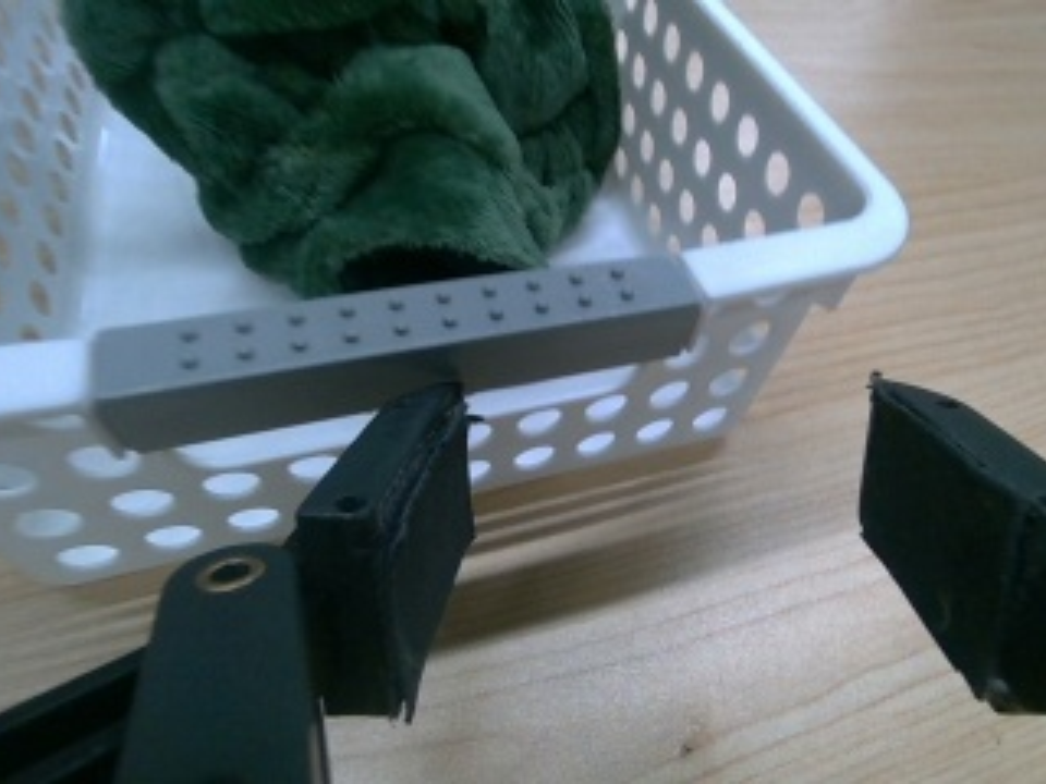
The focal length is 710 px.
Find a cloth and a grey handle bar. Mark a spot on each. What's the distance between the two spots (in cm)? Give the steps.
Cloth: pixel (357, 132), depth ≈ 16.4 cm
Grey handle bar: pixel (393, 344), depth ≈ 9.4 cm
Gap across the image ≈ 6.1 cm
Depth gap = 16.4 - 9.4 = 7.0 cm
Total distance = √(gap across the image² + depth gap²) = √(6.1² + 7.0²) = 9.3 cm
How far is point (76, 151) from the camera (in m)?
0.20
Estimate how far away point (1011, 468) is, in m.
0.07
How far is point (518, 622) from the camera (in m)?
0.15
